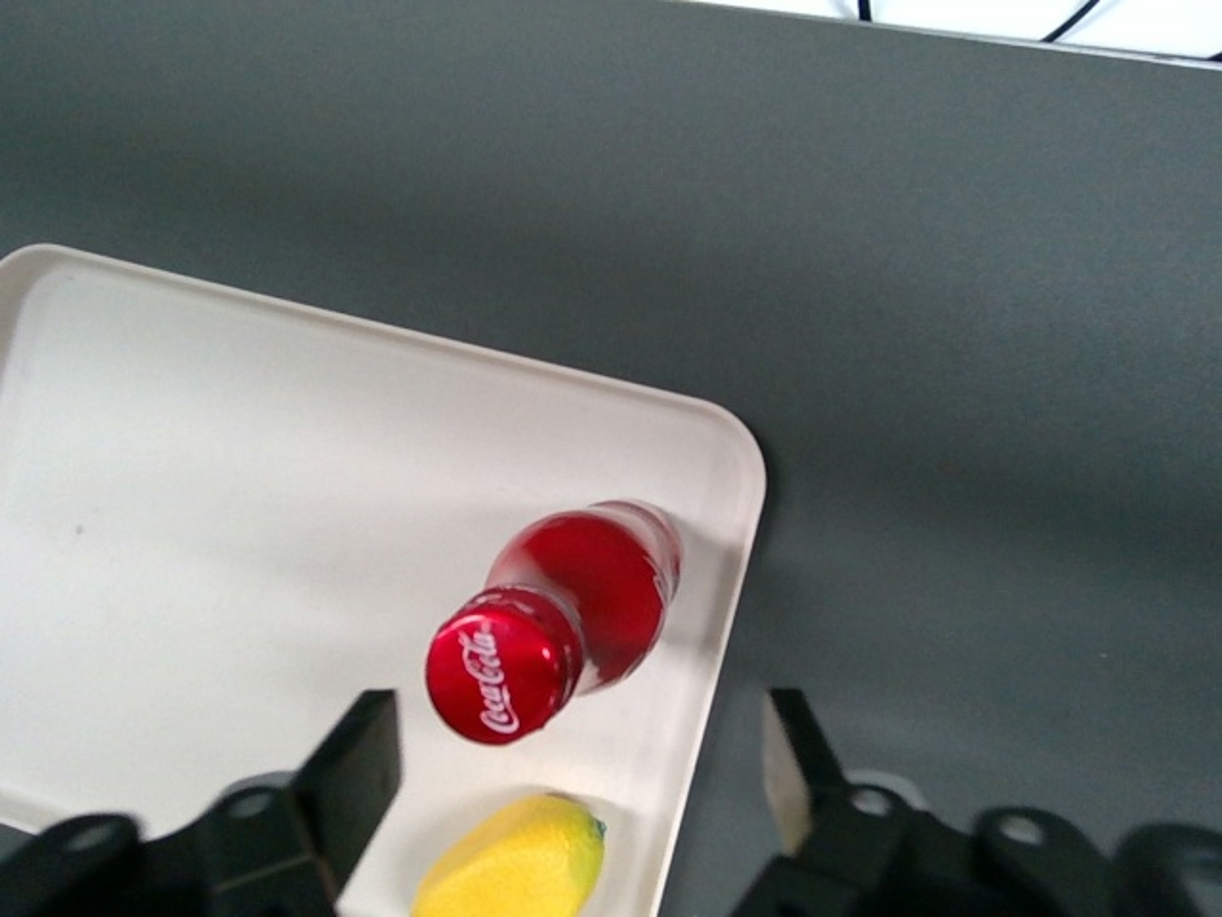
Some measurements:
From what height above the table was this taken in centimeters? about 31.8 cm
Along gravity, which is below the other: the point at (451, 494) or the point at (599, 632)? the point at (451, 494)
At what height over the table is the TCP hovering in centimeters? about 16.3 cm
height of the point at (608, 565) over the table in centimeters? about 12.7 cm
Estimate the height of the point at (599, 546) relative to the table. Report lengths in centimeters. about 12.5 cm
